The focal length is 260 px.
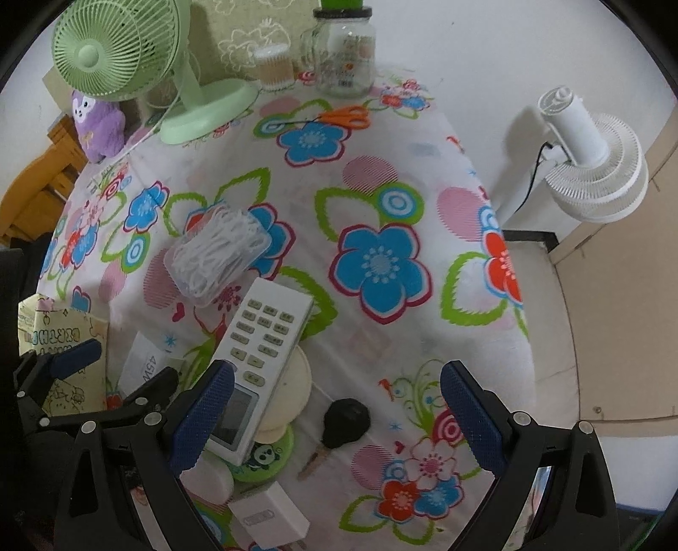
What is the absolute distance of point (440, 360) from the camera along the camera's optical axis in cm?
17.6

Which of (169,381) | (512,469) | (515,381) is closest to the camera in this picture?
(512,469)

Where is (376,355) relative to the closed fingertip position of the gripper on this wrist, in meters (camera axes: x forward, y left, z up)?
(0.051, -0.027, -0.010)

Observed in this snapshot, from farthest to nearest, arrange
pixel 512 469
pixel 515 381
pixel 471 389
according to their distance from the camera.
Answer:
1. pixel 515 381
2. pixel 471 389
3. pixel 512 469

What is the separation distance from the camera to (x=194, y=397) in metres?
0.081

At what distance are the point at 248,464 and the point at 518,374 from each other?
0.721ft

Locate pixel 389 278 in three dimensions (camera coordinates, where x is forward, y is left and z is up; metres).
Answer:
(0.200, -0.041, 0.009)

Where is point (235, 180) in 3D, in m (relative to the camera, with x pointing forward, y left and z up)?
(0.246, 0.108, 0.117)

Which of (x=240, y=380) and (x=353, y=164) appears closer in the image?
(x=240, y=380)

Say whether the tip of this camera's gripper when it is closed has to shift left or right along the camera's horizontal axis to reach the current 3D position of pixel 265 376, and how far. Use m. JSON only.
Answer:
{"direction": "left", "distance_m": 0.043}

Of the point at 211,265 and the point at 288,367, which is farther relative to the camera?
the point at 211,265

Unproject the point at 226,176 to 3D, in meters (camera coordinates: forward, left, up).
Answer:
(0.250, 0.122, 0.126)

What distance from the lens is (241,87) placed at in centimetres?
29.8

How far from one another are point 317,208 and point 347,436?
18.7cm

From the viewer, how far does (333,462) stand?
0.155m

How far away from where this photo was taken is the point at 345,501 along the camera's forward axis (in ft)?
0.472

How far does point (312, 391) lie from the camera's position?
17.4 cm

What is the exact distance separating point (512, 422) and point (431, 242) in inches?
6.68

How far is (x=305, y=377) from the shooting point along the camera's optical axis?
0.552 feet

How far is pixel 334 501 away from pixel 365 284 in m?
0.169

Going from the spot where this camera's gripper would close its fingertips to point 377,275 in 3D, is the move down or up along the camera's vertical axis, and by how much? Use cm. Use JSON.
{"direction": "up", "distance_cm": 4.8}

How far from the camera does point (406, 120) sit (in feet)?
0.887

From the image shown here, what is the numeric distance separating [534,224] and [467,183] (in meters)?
0.987

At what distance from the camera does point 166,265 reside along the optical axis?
0.696ft

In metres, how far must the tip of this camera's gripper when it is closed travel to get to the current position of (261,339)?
0.056

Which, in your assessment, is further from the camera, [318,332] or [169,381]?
[318,332]

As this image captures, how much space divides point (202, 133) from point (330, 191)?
0.759 feet
